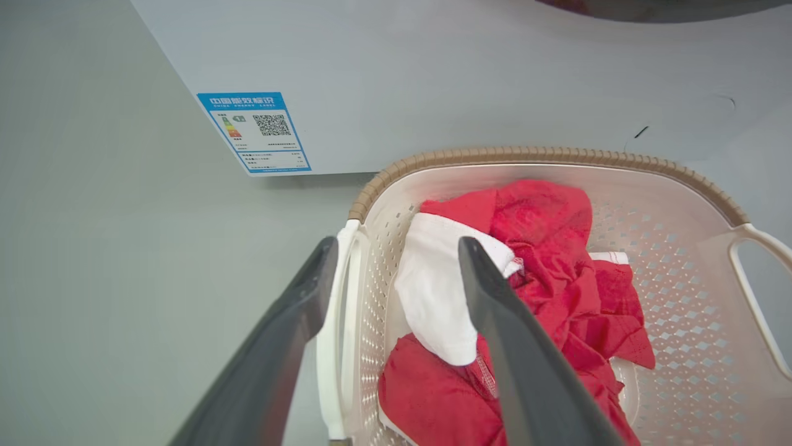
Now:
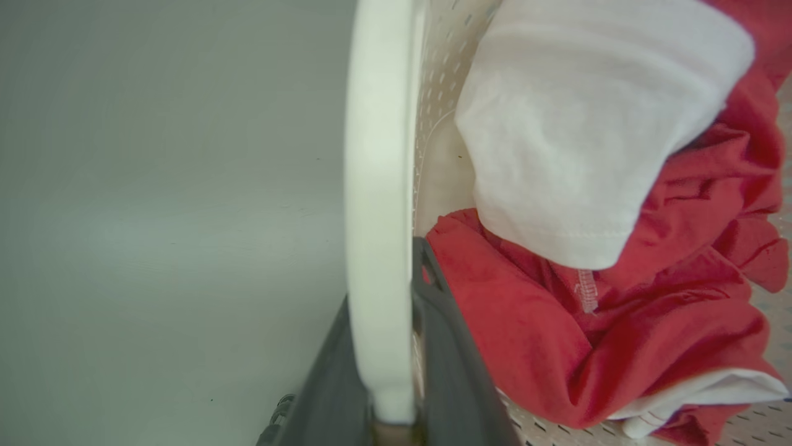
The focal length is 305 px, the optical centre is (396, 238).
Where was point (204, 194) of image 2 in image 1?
out of view
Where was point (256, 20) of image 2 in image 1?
[229, 280]
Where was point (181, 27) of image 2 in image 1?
[145, 295]
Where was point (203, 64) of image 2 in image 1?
[160, 340]
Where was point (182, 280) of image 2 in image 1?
out of view
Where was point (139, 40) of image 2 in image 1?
[96, 312]
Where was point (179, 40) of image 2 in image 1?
[139, 311]
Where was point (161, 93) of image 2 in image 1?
[104, 380]
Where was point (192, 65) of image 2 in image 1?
[147, 342]
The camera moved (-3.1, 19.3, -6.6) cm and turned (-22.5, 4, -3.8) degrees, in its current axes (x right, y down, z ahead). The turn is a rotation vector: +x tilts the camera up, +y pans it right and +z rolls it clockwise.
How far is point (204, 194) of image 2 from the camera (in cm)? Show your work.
Match in image 1: out of view, so can't triangulate
Estimated depth: about 37.3 cm
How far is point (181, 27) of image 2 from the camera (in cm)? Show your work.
Match in image 1: (145, 295)
Lens distortion: too large to triangulate
Estimated depth: about 38.3 cm
